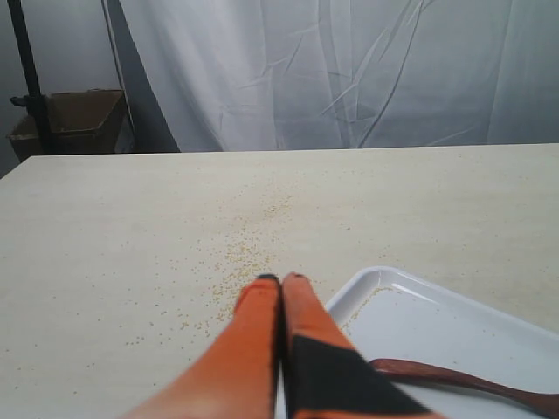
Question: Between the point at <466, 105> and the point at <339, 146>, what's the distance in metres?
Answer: ~0.251 m

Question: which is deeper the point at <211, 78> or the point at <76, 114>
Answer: the point at <76, 114>

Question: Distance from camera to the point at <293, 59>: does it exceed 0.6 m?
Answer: yep

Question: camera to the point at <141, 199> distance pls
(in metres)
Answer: ~0.599 m

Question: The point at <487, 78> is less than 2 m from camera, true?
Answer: yep

